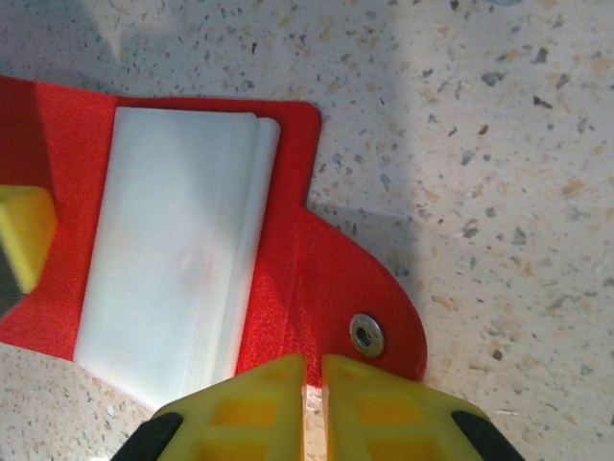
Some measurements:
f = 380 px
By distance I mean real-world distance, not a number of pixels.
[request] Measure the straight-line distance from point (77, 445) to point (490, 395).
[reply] 16.1 centimeters
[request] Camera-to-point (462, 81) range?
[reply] 8.7 centimeters
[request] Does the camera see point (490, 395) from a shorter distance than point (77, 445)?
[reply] yes
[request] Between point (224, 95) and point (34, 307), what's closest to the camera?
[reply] point (224, 95)
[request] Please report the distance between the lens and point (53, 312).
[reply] 14.8 centimeters
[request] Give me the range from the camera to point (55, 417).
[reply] 16.1 centimeters
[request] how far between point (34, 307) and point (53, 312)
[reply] 1.0 centimeters
